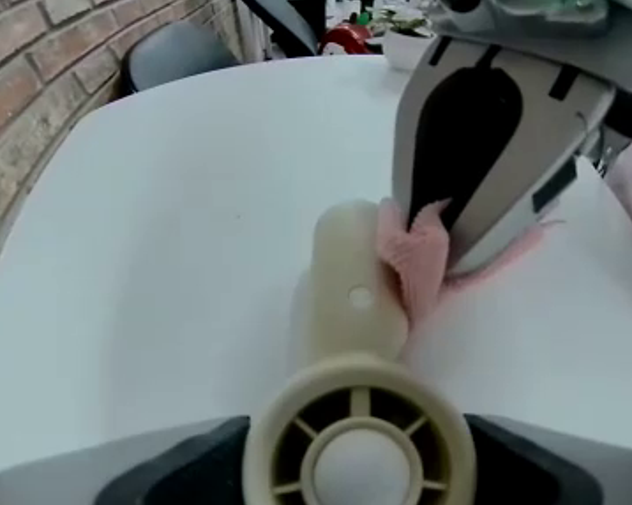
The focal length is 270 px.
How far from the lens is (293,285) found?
0.458 ft

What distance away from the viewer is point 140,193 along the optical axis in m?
0.194

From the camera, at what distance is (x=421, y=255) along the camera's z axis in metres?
0.101

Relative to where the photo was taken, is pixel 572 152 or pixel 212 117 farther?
pixel 212 117

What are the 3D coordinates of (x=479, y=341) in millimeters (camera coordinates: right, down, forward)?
(82, 44, 113)

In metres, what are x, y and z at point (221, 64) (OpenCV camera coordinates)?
(-0.228, -0.440, 0.561)

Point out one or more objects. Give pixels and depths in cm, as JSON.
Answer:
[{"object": "fan", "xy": [361, 475], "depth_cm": 5.8}]

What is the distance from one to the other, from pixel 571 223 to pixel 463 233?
139 millimetres

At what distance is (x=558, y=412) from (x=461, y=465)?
8.6cm

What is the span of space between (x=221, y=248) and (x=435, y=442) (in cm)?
14.5

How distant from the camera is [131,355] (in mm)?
125

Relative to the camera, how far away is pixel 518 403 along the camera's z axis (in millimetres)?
92

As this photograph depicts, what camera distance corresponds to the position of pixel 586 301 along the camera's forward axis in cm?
11.5

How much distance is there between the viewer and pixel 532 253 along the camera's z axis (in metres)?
0.137

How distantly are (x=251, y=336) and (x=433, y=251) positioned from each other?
0.093 m

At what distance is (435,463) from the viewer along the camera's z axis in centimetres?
6.2

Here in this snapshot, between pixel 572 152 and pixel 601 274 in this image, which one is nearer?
pixel 572 152

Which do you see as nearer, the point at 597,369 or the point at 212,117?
the point at 597,369
